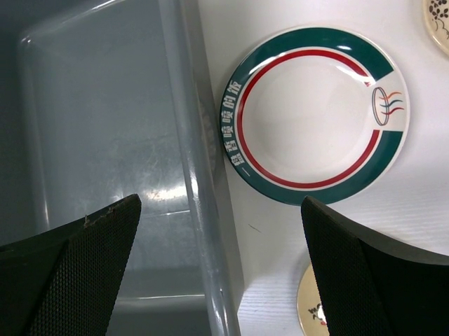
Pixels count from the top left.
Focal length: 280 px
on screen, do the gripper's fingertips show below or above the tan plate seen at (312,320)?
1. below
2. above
2.
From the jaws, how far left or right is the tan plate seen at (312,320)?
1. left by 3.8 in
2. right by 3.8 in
2.
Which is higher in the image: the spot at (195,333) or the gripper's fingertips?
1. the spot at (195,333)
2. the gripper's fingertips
2.
